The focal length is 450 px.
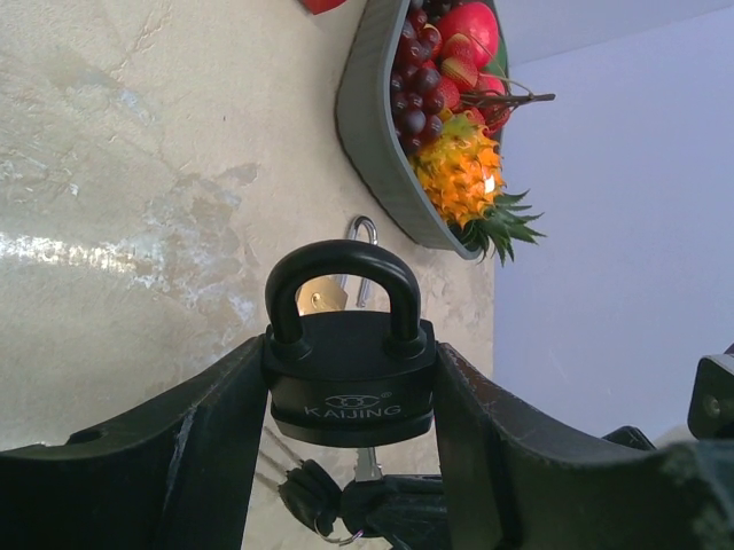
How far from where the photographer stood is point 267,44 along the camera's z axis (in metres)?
0.317

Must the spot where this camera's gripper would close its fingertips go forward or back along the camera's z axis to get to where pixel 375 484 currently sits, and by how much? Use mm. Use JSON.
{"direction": "forward", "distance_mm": 29}

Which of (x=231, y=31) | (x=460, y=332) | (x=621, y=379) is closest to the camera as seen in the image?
(x=231, y=31)

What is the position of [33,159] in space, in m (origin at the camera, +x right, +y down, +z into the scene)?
(-0.151, -0.053, 0.195)

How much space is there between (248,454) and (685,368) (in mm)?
715

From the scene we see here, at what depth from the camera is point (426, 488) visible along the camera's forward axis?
0.180m

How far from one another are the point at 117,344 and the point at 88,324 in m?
0.018

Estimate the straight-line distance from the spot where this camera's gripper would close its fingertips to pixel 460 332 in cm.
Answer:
49.0

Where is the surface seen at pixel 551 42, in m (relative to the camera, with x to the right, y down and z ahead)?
(0.297, -0.396, 0.743)

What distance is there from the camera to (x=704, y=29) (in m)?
0.665

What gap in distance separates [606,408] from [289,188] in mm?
614

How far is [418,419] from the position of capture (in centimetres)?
13.7

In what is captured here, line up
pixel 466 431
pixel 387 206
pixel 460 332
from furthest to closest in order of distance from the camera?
pixel 460 332
pixel 387 206
pixel 466 431

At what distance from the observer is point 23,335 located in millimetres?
191

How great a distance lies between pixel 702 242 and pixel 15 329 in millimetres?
780

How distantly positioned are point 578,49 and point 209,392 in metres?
0.867

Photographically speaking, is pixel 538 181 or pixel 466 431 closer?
pixel 466 431

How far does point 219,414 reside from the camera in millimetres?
96

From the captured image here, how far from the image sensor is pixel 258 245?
0.307 metres

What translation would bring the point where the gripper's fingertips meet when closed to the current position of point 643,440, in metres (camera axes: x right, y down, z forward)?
(0.127, 0.047, 0.046)

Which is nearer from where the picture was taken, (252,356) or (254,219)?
(252,356)

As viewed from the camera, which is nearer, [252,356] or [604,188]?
[252,356]

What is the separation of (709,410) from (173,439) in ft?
0.712

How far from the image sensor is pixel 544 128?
77.6cm

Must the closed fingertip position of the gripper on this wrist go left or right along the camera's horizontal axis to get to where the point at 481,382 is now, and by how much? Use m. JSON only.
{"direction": "right", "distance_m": 0.034}

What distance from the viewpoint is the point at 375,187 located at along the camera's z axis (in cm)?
40.8

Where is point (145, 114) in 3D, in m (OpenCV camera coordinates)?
(-0.124, -0.089, 0.239)
